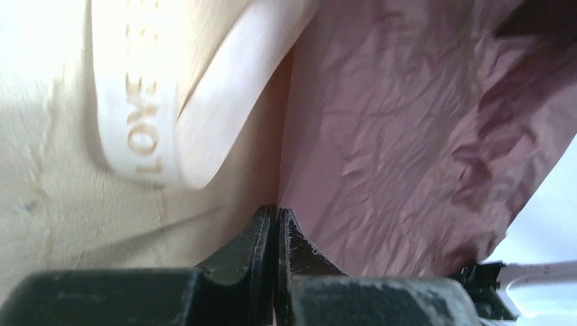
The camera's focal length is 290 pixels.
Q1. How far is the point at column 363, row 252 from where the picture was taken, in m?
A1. 0.307

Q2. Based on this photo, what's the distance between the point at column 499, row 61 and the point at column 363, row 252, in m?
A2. 0.272

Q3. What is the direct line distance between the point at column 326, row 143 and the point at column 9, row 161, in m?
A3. 0.160

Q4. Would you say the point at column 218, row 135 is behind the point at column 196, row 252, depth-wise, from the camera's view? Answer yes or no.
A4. No.

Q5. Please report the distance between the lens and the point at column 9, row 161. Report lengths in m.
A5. 0.085

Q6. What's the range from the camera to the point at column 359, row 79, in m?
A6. 0.210

